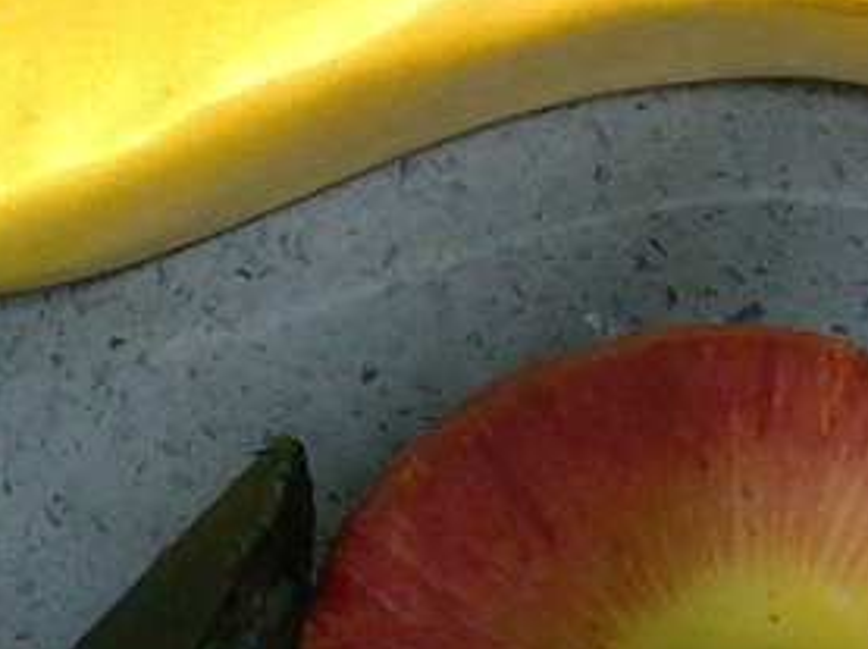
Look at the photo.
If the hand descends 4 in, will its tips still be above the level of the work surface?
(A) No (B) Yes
A
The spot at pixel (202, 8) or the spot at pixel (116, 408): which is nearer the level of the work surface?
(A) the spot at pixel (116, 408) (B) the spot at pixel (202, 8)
A
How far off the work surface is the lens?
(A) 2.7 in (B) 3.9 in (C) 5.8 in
C
